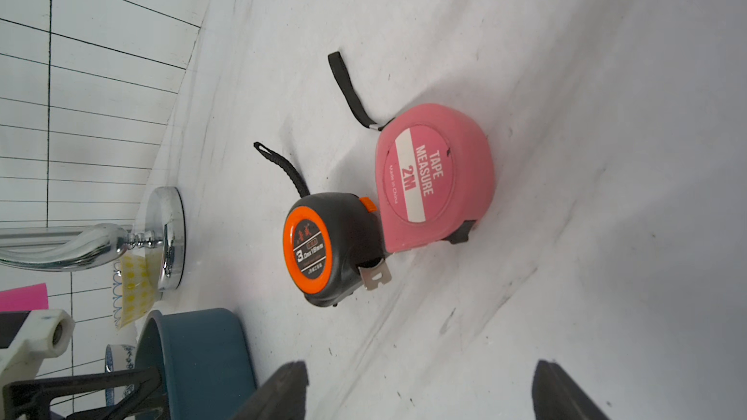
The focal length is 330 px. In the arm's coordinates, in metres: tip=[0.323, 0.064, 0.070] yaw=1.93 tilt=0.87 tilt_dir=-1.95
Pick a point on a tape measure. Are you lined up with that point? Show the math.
Tape measure: pixel (433, 160)
Spot straight below the gripper: (509, 333)
Error right in the image ≈ -0.022 m
Error up in the image ≈ 0.068 m
Image right, in the arm's axes = (cos(yaw), sin(yaw)) = (cos(1.93), sin(1.93)) = (-0.352, 0.936)
Image up, in the arm's axes = (-sin(yaw), cos(yaw)) = (-0.936, -0.352)
Move = error right · image right + error up · image up = -0.022 · (-0.352, 0.936) + 0.068 · (-0.936, -0.352) = (-0.056, -0.045) m
New position = tip + move = (0.323, 0.064) + (-0.056, -0.045) = (0.267, 0.019) m
Length of the move = √((-0.056)² + (-0.045)²) = 0.072 m
Lined up (within 0.02 m)? 0.072 ≥ 0.02, so no
